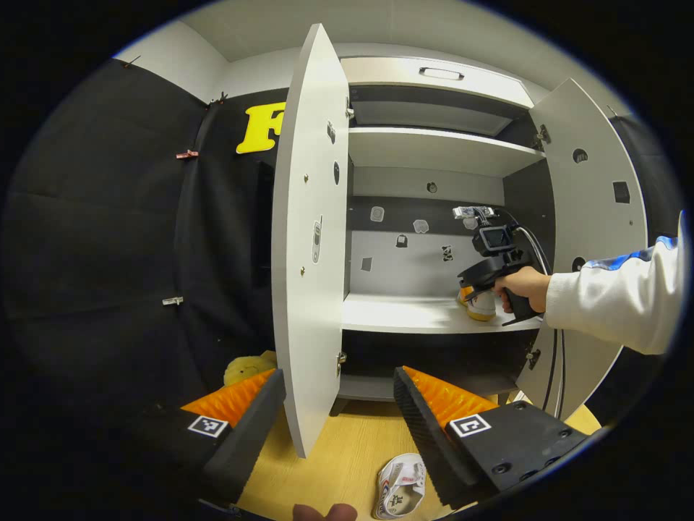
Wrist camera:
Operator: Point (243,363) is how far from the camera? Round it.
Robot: In camera coordinates, point (243,363) has a depth of 0.59 meters.
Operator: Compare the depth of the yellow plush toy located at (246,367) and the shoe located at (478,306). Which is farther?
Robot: Depth comparison of the yellow plush toy located at (246,367) and the shoe located at (478,306): the farther is the yellow plush toy.
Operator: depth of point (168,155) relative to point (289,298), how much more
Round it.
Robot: The depth of point (168,155) exceeds that of point (289,298) by 0.46 meters.
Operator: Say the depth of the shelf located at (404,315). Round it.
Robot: The shelf located at (404,315) appears at a camera distance of 0.49 meters.
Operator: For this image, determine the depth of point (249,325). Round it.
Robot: Point (249,325) is at a depth of 0.90 meters.
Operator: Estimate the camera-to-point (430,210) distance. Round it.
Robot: Point (430,210) is at a depth of 0.66 meters.
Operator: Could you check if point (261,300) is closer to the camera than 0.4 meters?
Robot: No
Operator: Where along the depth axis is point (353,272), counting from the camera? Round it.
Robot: From where the picture was taken, point (353,272) is about 0.71 meters away.
